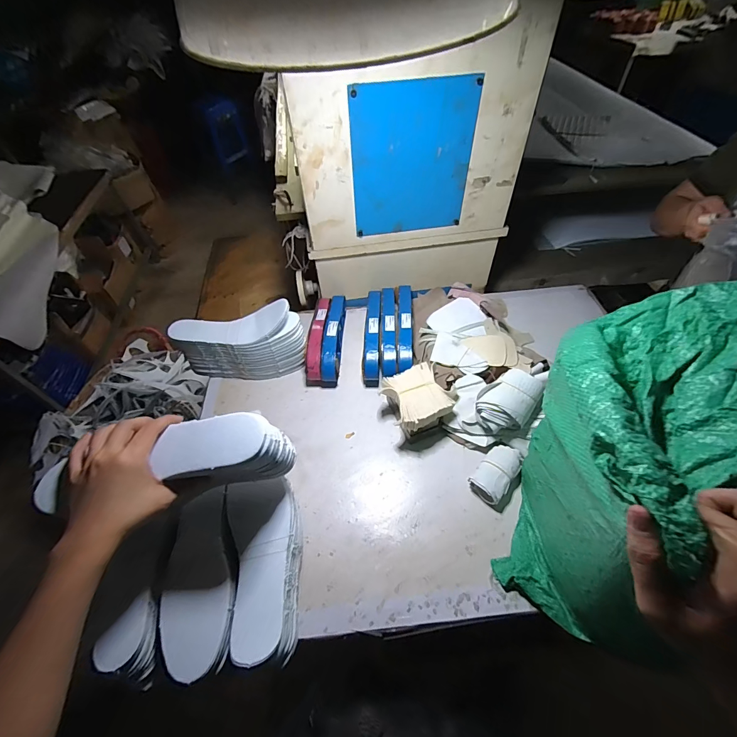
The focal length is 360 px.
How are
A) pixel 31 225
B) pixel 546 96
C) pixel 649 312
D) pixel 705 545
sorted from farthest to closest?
1. pixel 31 225
2. pixel 546 96
3. pixel 649 312
4. pixel 705 545

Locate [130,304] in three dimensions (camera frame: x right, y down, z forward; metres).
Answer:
(-1.569, -0.425, 2.391)

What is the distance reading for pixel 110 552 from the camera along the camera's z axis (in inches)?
14.79

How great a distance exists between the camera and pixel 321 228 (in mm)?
810

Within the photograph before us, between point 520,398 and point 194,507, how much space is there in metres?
0.572

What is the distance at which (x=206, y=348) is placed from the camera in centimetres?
80.0

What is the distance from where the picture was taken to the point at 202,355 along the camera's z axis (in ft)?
2.676

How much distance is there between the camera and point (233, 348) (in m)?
0.779

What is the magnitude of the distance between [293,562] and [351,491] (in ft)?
0.571

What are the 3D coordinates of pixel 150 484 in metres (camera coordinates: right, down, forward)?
(-0.248, 0.132, 0.412)

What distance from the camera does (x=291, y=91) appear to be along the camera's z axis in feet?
2.017

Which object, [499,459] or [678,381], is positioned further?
[499,459]

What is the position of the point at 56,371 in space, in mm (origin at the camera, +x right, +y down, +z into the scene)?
(-1558, 17, 1806)

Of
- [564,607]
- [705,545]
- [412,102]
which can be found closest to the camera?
[705,545]

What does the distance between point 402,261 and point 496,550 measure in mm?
678

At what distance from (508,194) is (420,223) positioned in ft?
0.677

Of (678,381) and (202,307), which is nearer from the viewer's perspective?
(678,381)

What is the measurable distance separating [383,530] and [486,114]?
793 mm

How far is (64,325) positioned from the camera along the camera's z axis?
1.851 meters

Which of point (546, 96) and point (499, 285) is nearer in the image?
point (499, 285)

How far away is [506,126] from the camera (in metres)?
0.711

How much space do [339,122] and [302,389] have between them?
1.770ft

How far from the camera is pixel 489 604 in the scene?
56.3cm
